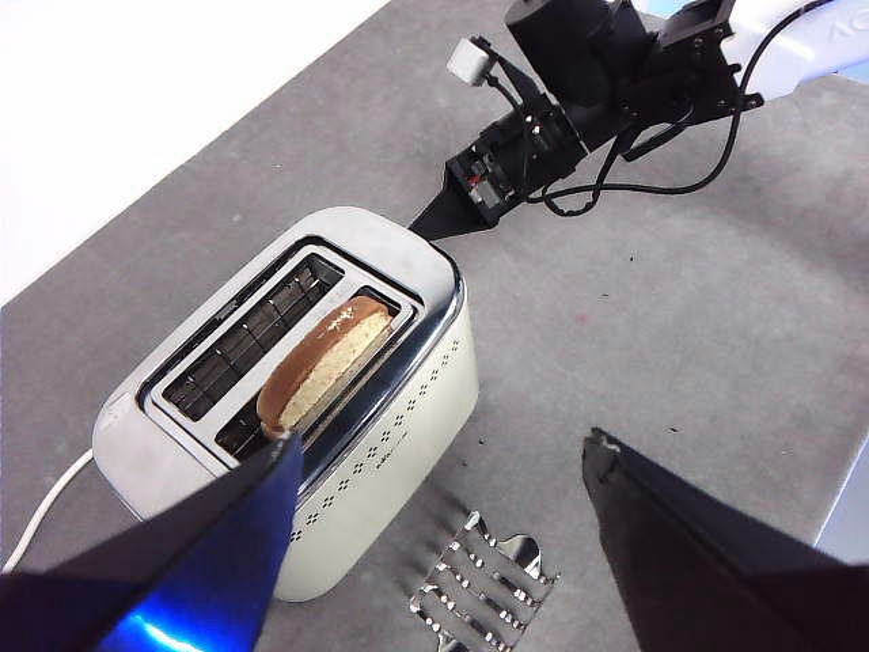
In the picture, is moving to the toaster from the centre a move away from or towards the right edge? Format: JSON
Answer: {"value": "away from"}
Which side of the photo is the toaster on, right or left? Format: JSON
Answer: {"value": "left"}
